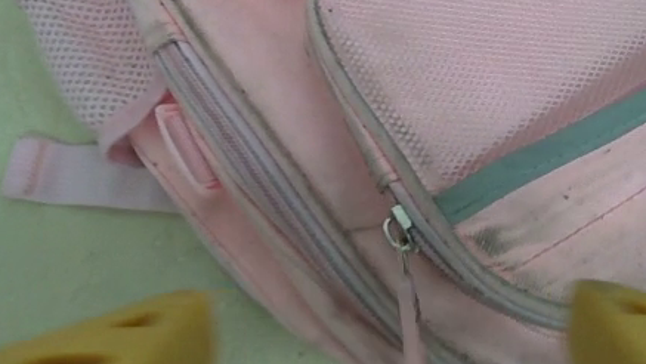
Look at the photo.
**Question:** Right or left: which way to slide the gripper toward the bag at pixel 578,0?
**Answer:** The bag at pixel 578,0 lies to the gripper's right.

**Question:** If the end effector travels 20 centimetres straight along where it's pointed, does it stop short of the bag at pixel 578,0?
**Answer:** no

